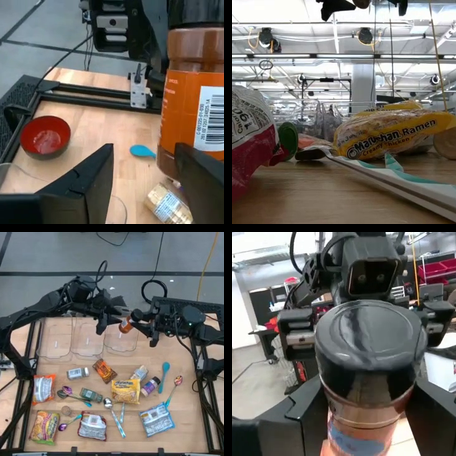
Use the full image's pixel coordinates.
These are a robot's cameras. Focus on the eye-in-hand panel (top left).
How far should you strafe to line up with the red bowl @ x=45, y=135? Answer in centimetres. left by 20.6 centimetres
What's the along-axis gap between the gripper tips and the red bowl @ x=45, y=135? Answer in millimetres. 351 millimetres
